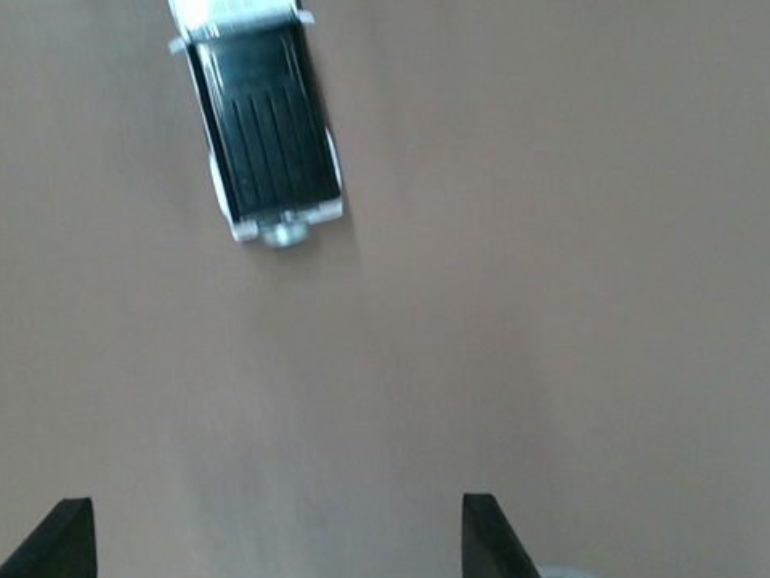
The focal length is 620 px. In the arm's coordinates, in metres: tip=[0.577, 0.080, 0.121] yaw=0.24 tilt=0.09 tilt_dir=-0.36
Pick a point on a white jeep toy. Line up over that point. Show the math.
White jeep toy: pixel (251, 153)
Going straight down, the gripper lands at: (279, 367)
Offset right in the picture ≈ -0.009 m
Offset up in the picture ≈ 0.098 m
Picture right, in the arm's axes = (cos(yaw), sin(yaw)) = (cos(0.24), sin(0.24)) = (0.971, 0.238)
Picture up, in the arm's axes = (-sin(yaw), cos(yaw)) = (-0.238, 0.971)
Move = offset right · picture right + offset up · picture up = -0.009 · (0.971, 0.238) + 0.098 · (-0.238, 0.971) = (-0.032, 0.093) m
Target = tip + move = (0.577, 0.080) + (-0.032, 0.093) = (0.545, 0.173) m
Length of the move = √((-0.032)² + 0.093²) = 0.098 m
Lined up to begin with (within 0.02 m)? 0.098 ≥ 0.02, so no
